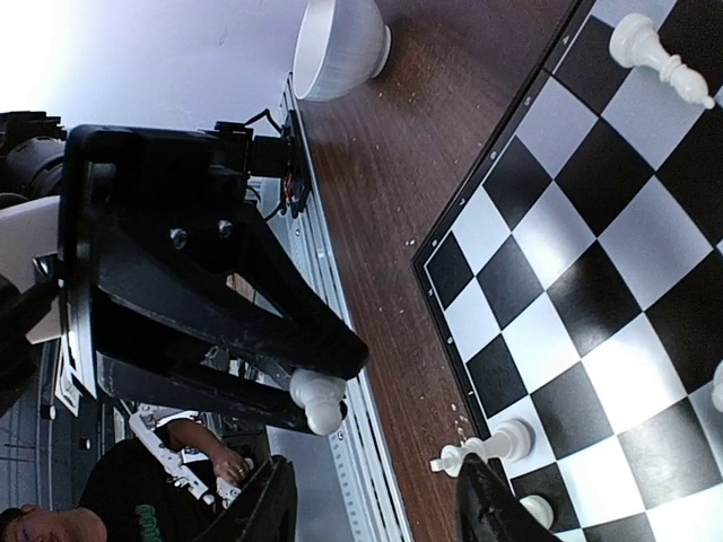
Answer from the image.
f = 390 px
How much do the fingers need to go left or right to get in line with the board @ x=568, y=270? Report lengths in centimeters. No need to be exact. Right: 7 cm.
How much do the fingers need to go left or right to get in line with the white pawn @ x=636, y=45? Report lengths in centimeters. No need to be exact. Right: 8 cm.
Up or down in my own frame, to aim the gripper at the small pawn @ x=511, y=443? Down.
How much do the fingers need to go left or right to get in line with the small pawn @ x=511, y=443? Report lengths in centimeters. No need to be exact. Right: 6 cm.
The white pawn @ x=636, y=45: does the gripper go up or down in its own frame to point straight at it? Up.
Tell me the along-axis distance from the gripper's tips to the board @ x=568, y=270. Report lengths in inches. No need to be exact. 2 in.
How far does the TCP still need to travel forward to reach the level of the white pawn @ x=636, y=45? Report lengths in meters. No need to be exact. 0.04 m.
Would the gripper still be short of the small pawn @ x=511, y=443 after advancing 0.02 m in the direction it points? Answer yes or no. Yes.
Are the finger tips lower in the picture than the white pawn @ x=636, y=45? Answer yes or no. Yes.
